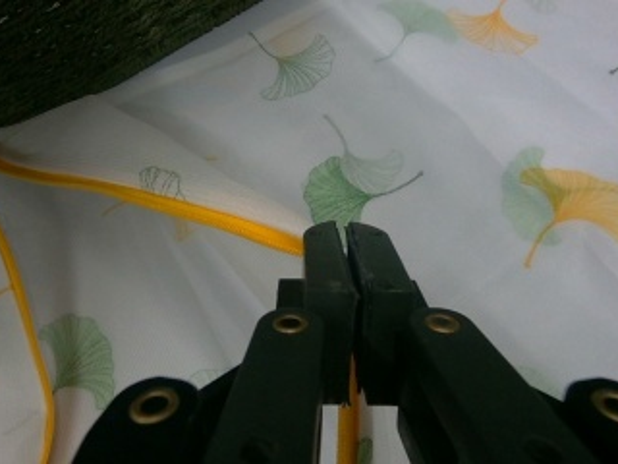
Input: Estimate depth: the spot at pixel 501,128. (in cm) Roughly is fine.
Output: 23 cm
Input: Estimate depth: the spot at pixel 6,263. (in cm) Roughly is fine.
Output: 23 cm
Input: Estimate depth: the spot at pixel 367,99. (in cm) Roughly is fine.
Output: 24 cm
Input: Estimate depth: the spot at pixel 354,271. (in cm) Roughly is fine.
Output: 9 cm
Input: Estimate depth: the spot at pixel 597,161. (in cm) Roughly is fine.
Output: 21 cm
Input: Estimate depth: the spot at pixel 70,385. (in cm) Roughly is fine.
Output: 20 cm
